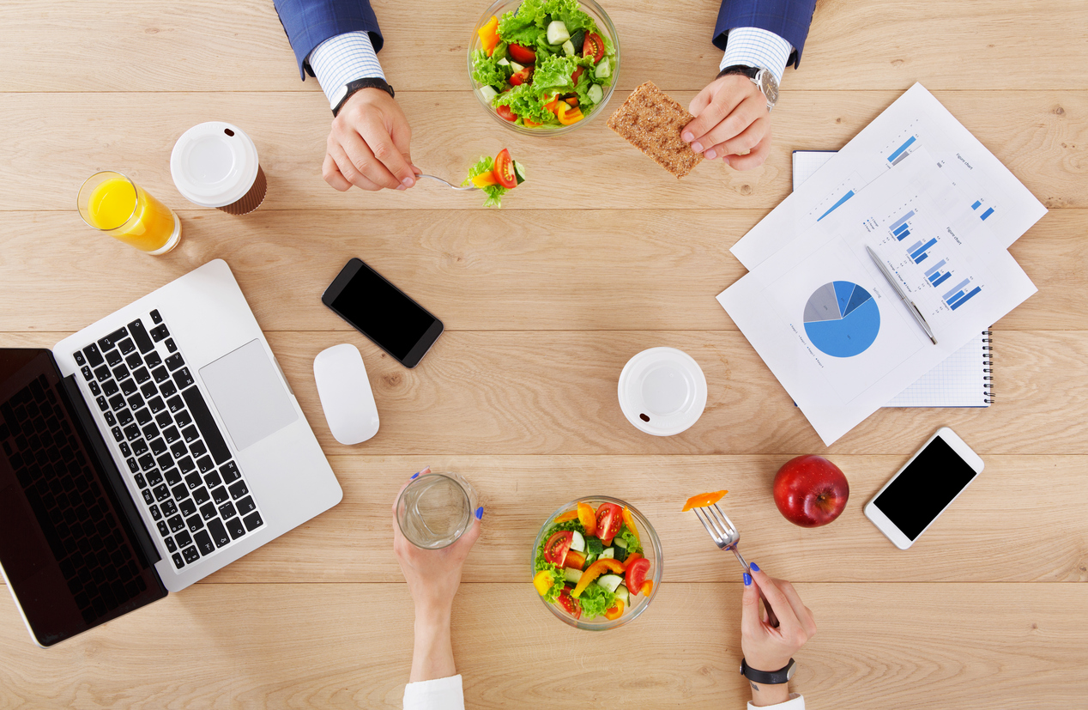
The scene depth at the white paper document at (857, 303) is 82.0 cm.
From the viewpoint of this photo, the silver fork at (729, 543) is 80.2 cm away.
The distance from the camera to the glass salad bowl at (589, 559) is 78.2 cm.
